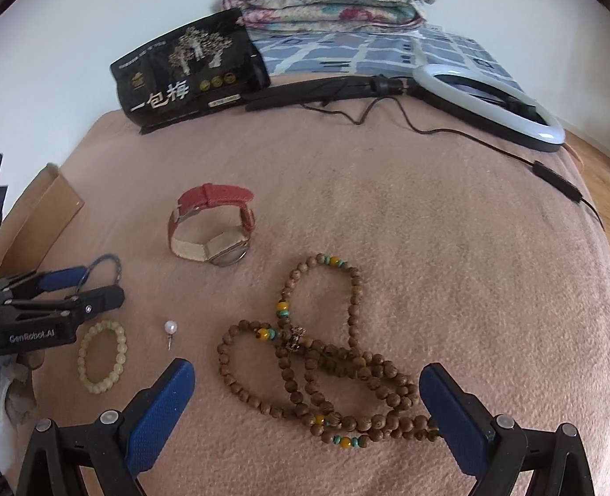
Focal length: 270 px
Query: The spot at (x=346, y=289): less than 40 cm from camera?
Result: Yes
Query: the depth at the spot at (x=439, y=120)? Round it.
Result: 27 cm
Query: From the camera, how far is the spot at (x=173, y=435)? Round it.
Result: 12 cm
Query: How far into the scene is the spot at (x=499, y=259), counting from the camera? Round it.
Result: 15 cm
